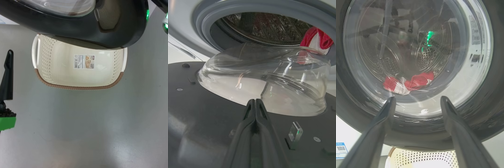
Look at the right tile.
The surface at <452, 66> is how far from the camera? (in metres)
~0.376 metres

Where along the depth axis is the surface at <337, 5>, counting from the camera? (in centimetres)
~22.4 centimetres

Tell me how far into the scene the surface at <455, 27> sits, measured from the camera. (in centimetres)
~31.8 centimetres

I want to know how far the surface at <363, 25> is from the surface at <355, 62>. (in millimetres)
~95 millimetres

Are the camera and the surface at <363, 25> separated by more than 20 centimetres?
yes

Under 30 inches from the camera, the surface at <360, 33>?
yes

